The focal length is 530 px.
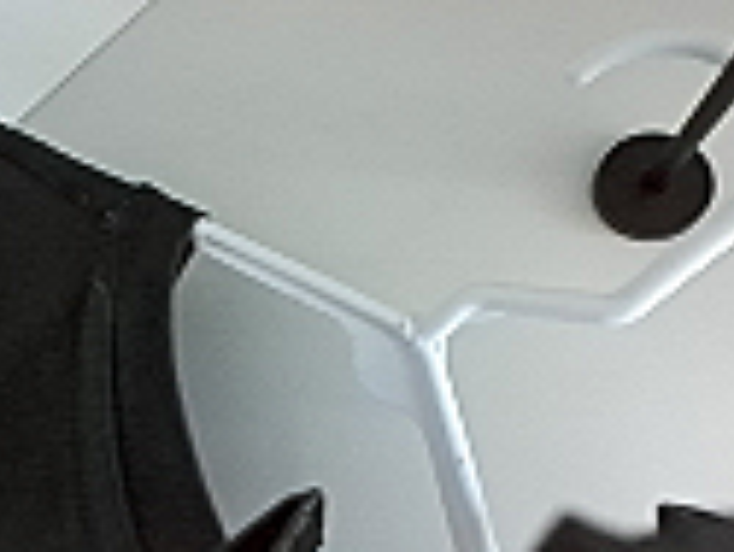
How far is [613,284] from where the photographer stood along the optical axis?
22.9cm

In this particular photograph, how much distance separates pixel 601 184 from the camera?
0.772ft

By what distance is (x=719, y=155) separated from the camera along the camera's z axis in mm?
227

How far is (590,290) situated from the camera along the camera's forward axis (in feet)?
0.76

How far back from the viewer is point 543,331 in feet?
0.78

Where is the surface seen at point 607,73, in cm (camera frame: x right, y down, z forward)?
(11.3, -9.5, 24.4)

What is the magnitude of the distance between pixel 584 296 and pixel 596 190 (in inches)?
1.92

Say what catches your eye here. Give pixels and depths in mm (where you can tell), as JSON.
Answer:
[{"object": "white hanger", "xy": [490, 308]}, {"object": "black hook", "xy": [654, 184], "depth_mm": 224}]

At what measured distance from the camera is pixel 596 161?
0.24m

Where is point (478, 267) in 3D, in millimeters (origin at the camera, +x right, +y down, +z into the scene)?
(52, -4, 245)

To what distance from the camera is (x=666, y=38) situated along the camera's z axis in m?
0.24

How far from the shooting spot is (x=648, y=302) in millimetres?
222
